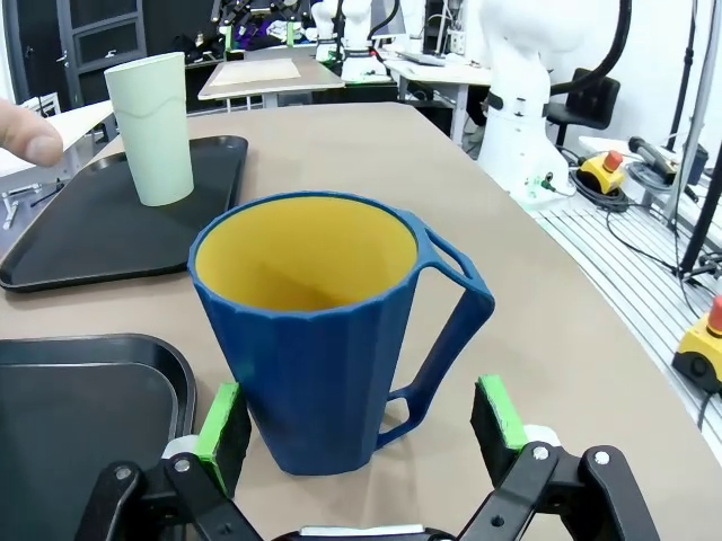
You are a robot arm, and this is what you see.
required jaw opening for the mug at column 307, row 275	93 mm
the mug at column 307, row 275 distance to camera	180 mm
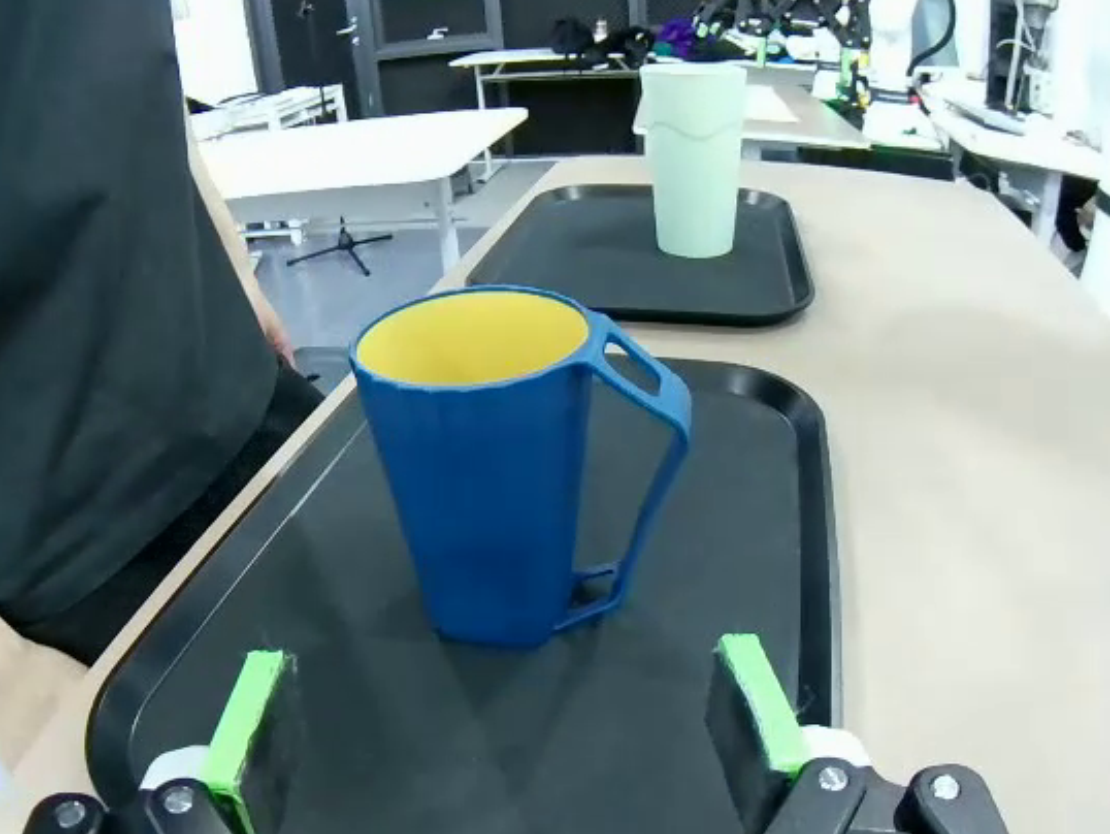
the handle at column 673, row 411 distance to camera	220 mm
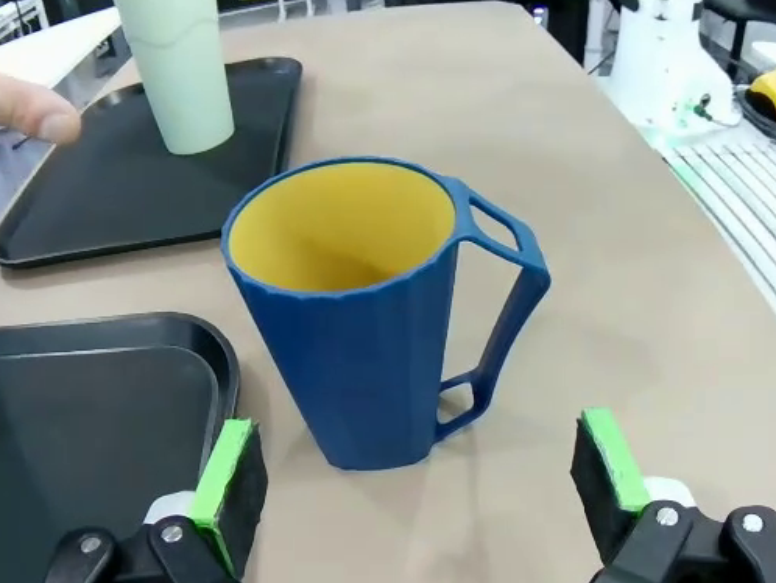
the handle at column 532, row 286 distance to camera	189 mm
